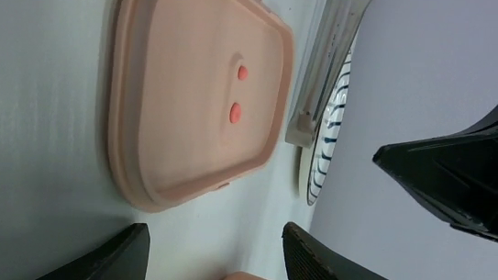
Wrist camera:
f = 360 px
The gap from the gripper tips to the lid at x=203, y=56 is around 7.7 cm.
